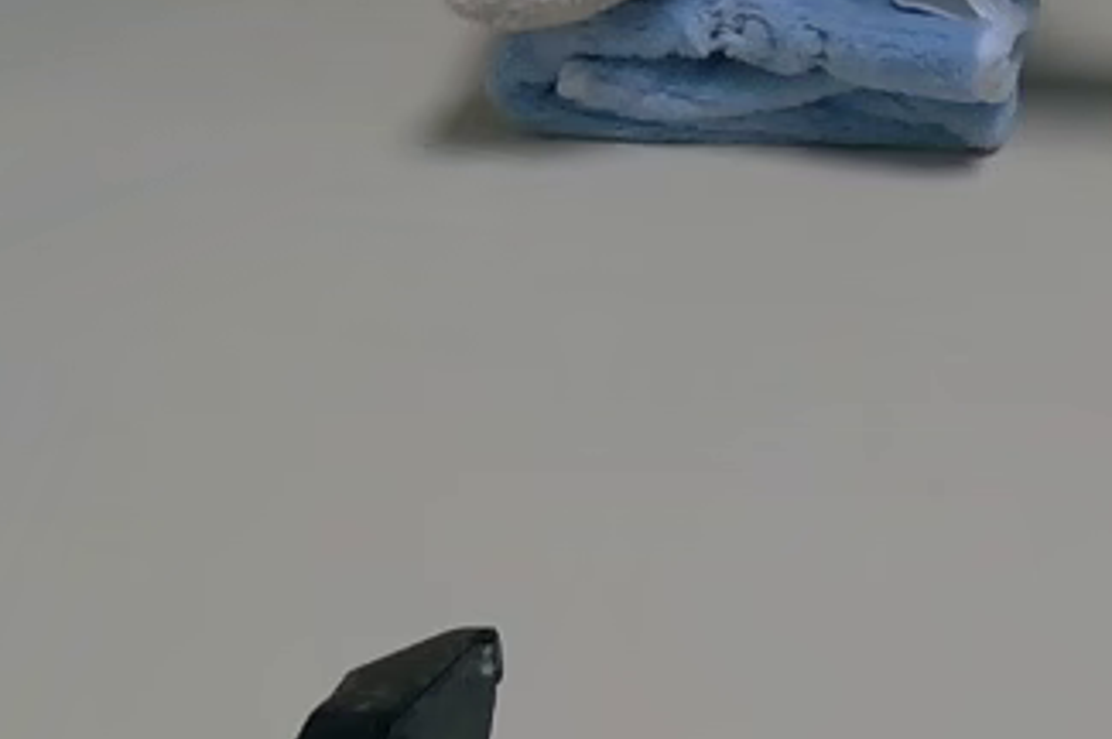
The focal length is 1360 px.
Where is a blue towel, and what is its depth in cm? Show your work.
Pixel: (833, 22)
Endpoints: (598, 16), (1029, 29)
Apparent size = √((1029 - 598)² + (29 - 16)²) = 431 px
Real size ≈ 13.6 cm
Depth = focal length · real size / apparent size = 1360 · 13.6 / 431 = 42.9 cm
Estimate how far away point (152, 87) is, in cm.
50.3
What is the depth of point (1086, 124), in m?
0.45
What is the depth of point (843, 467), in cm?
30.6
